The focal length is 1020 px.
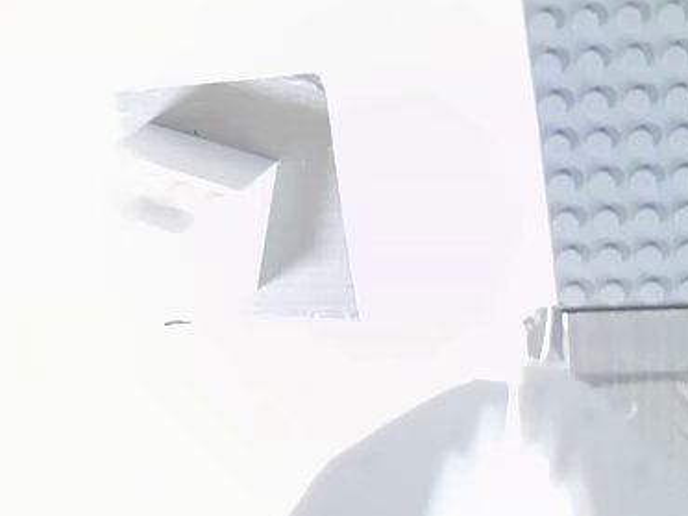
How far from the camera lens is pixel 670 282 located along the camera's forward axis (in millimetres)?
198

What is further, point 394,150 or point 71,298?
point 71,298

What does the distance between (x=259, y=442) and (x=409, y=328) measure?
2.15 inches

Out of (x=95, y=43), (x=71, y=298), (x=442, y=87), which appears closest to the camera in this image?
(x=442, y=87)

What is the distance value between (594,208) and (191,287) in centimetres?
9.7

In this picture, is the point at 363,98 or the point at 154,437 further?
the point at 154,437

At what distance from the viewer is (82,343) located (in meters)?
0.258

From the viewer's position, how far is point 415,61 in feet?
0.653

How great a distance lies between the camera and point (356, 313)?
0.227 metres

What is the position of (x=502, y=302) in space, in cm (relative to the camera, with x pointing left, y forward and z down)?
(-3.3, 21.3, 0.9)

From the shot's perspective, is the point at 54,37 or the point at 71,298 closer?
the point at 54,37

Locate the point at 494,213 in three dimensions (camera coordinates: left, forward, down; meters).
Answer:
(-0.031, 0.206, -0.009)

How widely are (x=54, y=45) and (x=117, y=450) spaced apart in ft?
0.367

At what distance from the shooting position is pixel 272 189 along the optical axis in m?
0.222

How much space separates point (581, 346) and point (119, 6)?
0.412 feet

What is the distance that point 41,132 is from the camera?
0.237 m

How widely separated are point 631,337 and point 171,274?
0.108 metres

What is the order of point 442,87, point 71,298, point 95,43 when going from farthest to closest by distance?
1. point 71,298
2. point 95,43
3. point 442,87

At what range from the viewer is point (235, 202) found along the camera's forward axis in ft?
0.740

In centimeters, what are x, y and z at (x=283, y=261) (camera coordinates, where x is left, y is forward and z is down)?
(1.3, 22.7, 0.1)

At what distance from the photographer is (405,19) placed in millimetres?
196

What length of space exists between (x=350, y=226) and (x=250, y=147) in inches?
1.09

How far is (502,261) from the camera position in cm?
21.0
